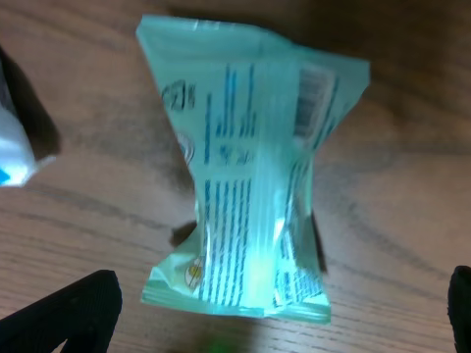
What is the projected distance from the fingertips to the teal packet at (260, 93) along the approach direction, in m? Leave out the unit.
0.035

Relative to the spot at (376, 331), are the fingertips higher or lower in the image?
Higher

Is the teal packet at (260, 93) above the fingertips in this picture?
Yep

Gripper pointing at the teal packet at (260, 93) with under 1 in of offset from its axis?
Nope

